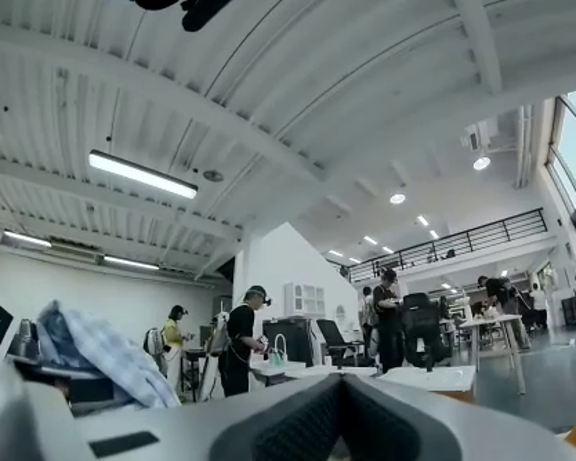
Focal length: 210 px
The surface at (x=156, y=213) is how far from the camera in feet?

10.3

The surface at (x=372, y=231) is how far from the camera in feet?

24.8

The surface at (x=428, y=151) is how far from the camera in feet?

16.1

